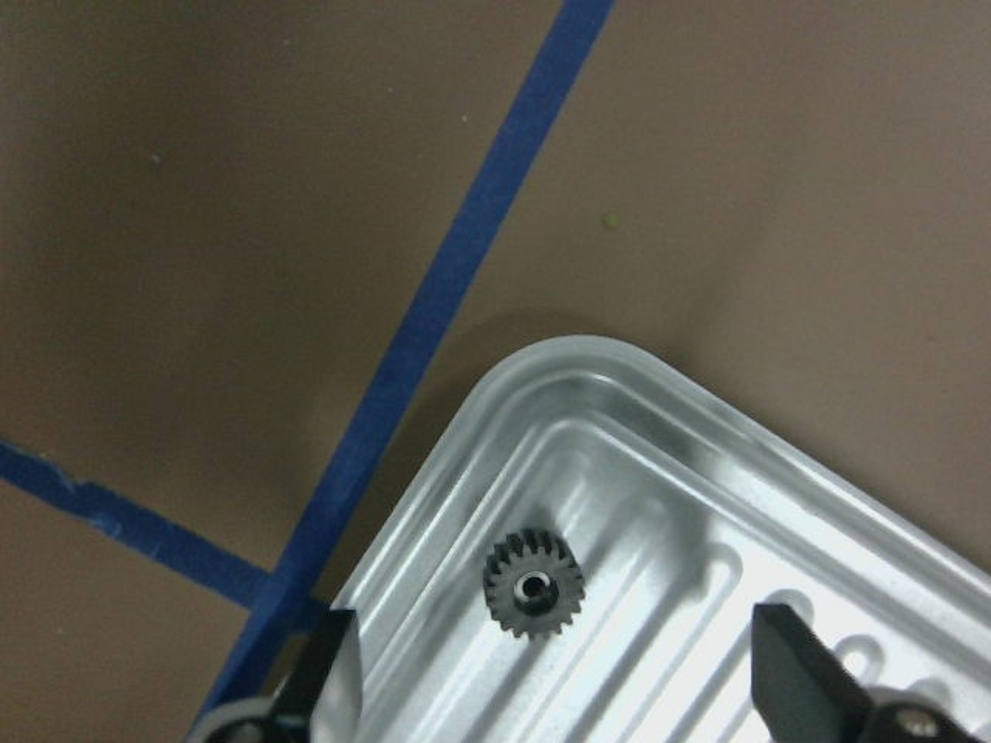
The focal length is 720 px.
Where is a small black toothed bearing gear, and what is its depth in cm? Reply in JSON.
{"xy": [531, 576], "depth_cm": 16.7}
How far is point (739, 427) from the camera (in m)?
0.172
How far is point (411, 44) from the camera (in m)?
0.164
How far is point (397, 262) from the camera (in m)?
0.168
